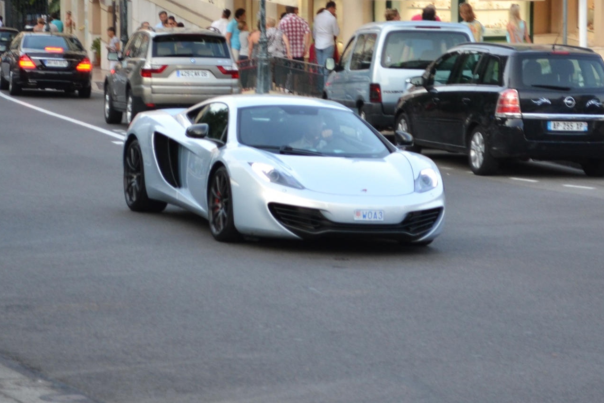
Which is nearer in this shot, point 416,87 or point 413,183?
point 413,183

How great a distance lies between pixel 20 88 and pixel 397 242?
92.5 ft

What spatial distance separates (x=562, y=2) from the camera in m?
33.2

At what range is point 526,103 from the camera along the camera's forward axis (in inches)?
814

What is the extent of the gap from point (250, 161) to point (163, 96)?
15.9m

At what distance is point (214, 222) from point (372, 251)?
4.66 ft

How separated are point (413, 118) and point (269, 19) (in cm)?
2274

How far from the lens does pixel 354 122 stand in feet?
49.0

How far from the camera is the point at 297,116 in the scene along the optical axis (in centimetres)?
1478

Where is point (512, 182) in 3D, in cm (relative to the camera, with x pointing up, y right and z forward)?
(25, 269, 2057)

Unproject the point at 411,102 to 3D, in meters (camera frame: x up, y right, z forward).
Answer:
(1.42, 1.57, 23.14)

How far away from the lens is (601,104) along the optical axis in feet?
68.3

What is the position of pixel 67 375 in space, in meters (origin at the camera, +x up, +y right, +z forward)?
(-0.98, -1.32, 9.16)

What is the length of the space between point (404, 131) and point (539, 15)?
47.5 feet

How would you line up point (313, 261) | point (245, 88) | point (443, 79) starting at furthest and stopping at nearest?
point (245, 88) > point (443, 79) > point (313, 261)

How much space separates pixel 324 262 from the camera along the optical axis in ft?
43.3

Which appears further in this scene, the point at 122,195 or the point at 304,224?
the point at 122,195

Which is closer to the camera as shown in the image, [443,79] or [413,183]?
[413,183]

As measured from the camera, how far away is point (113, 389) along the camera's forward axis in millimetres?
8832

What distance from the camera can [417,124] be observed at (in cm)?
2296

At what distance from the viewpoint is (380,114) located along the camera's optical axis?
24492mm

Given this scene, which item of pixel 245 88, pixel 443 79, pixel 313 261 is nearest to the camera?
pixel 313 261

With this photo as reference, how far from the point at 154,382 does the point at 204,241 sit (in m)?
5.35
